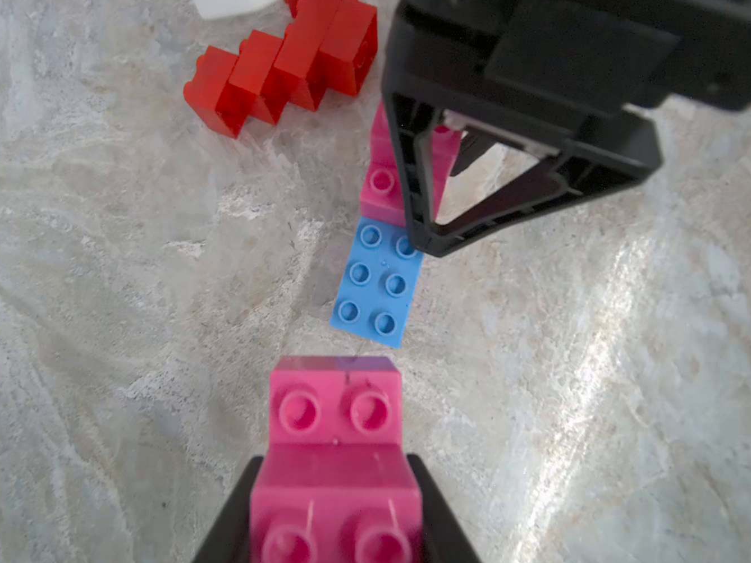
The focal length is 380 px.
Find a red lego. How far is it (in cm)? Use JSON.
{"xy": [255, 78], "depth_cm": 19.7}
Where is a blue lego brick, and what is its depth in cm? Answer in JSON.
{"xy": [370, 312], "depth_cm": 16.2}
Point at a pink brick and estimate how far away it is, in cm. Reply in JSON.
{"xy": [337, 498], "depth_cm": 7.1}
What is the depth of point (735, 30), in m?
0.057
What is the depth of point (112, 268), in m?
0.225
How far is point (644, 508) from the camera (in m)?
0.172
